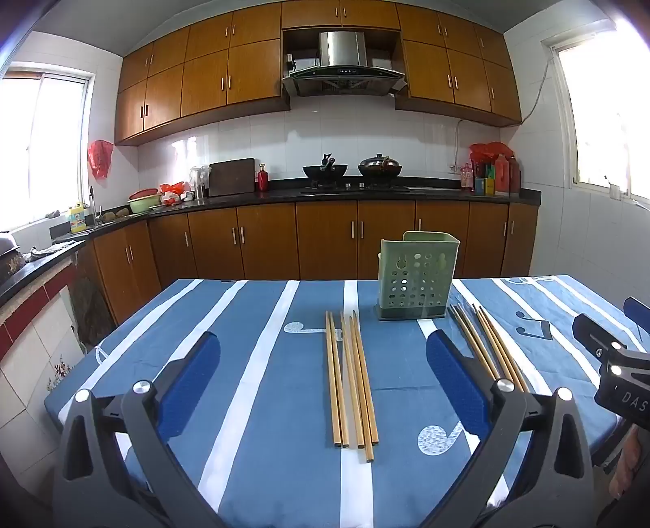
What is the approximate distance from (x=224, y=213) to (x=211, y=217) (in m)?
0.102

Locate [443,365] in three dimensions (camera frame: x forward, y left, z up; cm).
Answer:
(9.3, -5.2, -4.3)

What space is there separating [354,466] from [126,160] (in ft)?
9.181

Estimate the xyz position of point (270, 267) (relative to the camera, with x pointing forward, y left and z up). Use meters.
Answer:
(1.651, 0.364, -0.012)

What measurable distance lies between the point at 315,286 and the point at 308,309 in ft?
0.319

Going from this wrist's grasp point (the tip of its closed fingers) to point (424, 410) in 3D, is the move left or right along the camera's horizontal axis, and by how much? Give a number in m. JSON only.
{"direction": "right", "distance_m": 0.115}

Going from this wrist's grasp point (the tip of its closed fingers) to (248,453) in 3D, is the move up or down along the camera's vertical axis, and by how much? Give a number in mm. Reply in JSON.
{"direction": "down", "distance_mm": 155}

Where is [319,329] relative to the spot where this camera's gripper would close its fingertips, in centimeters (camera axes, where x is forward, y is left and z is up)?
(28.2, 0.8, -7.4)

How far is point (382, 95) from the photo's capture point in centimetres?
174.3

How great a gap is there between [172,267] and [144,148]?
1.417 metres

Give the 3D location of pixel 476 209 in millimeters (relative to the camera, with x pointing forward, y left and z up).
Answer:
(1501, -1075, 395)

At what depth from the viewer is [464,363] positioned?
0.262ft

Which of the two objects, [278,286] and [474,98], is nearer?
[278,286]

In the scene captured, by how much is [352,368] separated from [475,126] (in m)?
2.501

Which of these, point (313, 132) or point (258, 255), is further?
point (313, 132)

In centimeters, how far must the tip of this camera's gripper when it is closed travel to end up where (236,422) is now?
19.8

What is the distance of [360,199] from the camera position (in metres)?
1.505

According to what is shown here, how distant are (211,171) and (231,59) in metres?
0.999

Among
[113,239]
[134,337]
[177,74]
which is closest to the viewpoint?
[134,337]

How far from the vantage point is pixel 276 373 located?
1.020ft

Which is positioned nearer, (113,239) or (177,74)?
(113,239)

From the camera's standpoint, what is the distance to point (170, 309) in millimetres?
461

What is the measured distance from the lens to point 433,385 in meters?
0.271

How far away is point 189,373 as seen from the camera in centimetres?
8.0

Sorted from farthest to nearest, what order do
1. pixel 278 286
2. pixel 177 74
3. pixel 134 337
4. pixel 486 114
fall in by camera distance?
pixel 486 114 > pixel 177 74 > pixel 278 286 > pixel 134 337

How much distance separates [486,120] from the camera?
64.78 inches

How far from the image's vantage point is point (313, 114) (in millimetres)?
1821
